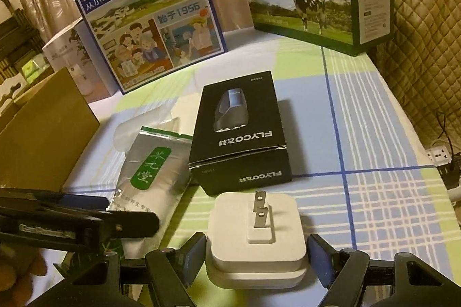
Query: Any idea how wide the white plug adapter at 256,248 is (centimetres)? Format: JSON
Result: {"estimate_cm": 5.0}
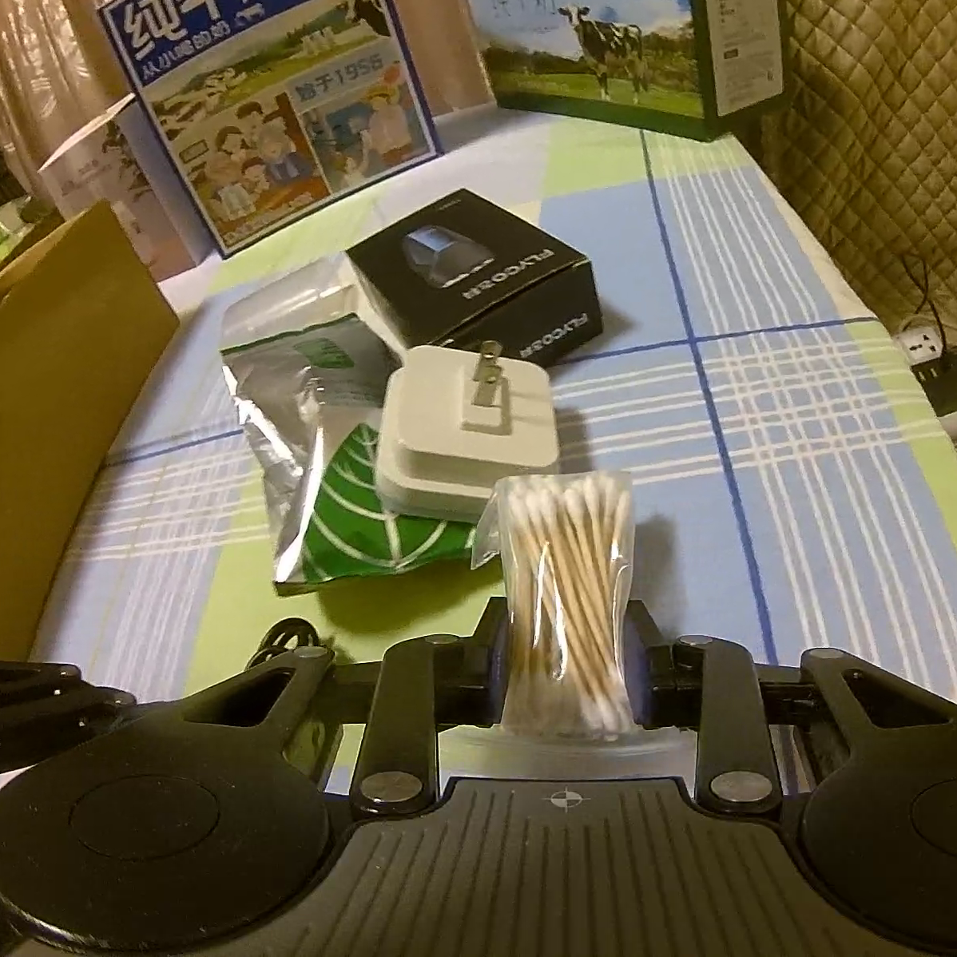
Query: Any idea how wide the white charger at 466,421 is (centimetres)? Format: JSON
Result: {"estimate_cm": 6.1}
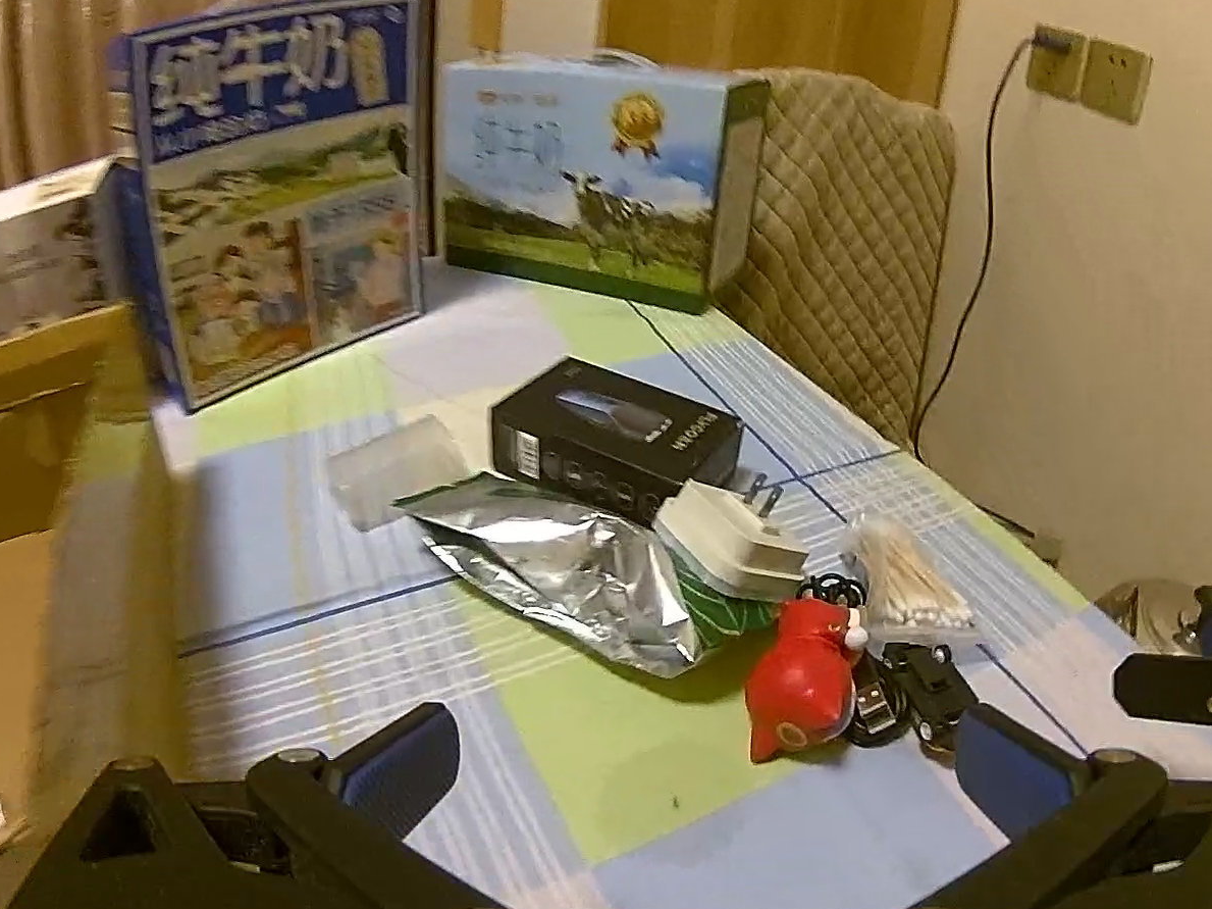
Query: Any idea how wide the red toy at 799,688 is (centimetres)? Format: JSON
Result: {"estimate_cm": 4.2}
